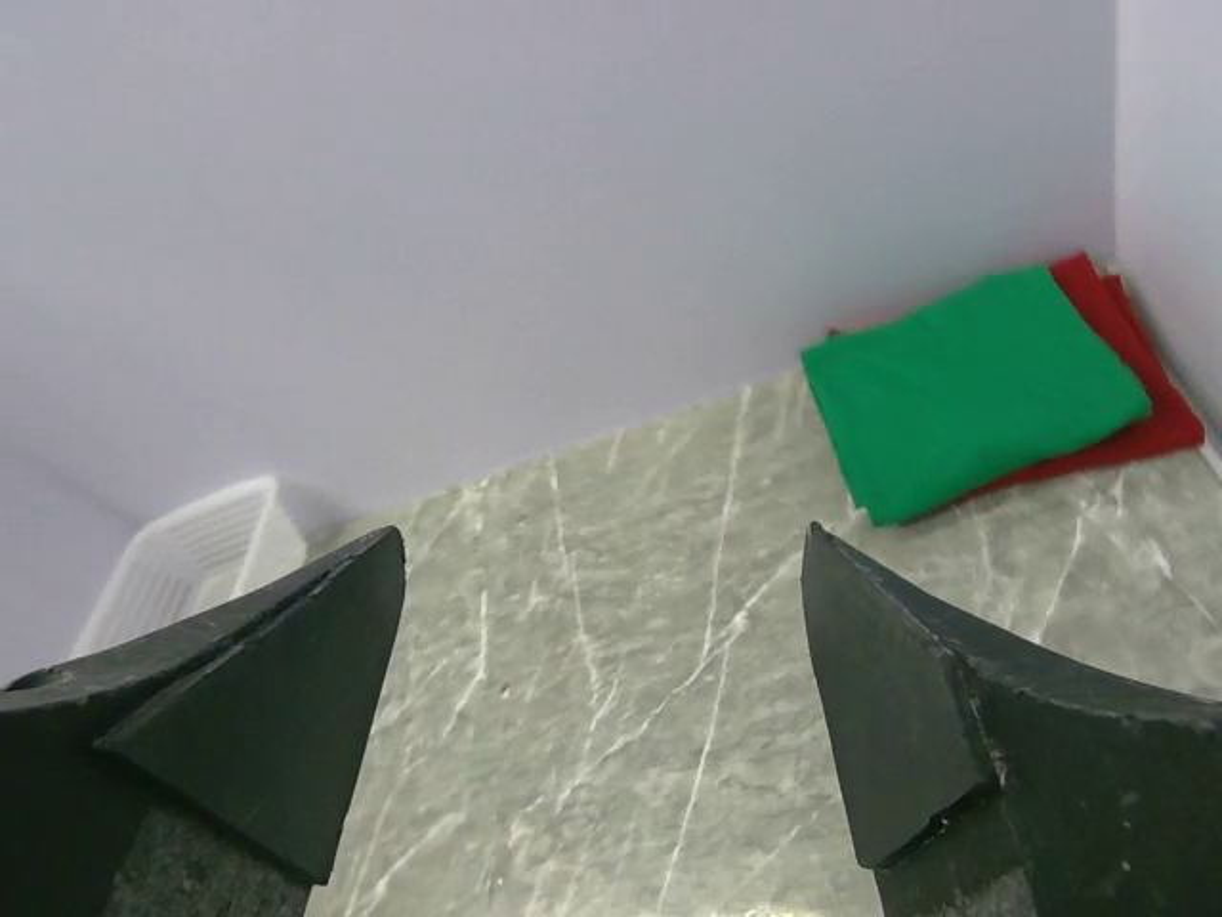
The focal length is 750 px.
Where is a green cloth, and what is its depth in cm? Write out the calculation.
Pixel: (951, 396)
Edges: (832, 443), (1096, 337)
Size in pixels = √((1096 - 832)² + (443 - 337)²) = 284 px
Physical size ≈ 22.0 cm
Distance = focal length · physical size / size in pixels = 750 · 22.0 / 284 = 58.1 cm
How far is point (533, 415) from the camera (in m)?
0.841
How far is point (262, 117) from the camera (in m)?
0.595
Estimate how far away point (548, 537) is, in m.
0.799
